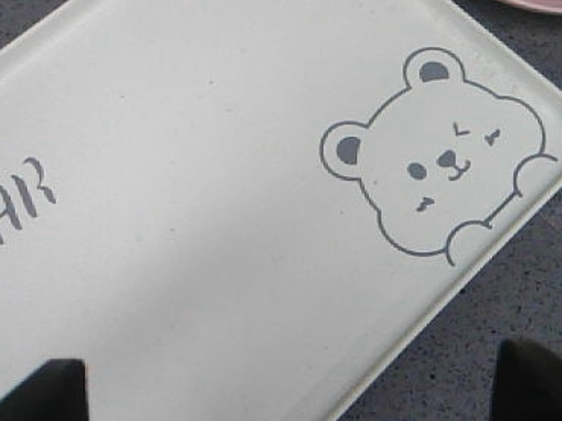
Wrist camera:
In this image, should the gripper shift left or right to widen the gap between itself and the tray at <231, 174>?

right

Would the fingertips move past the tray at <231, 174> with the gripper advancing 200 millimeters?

nope

